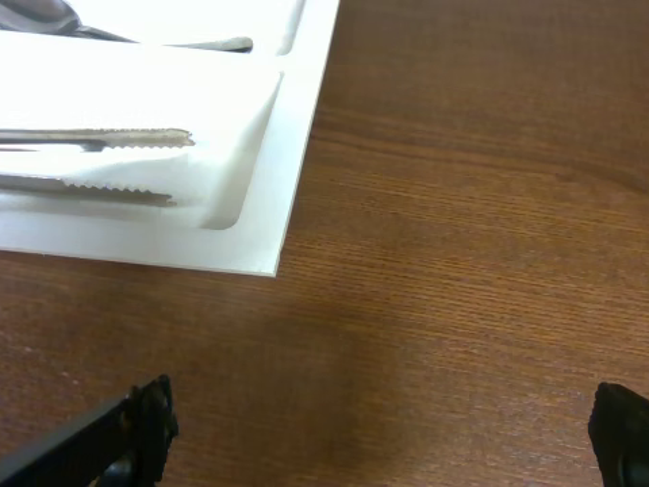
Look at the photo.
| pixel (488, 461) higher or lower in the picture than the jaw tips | lower |
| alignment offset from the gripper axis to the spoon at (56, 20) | 210mm left, 84mm up |
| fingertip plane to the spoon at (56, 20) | 240mm |
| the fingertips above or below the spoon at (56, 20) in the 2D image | below |
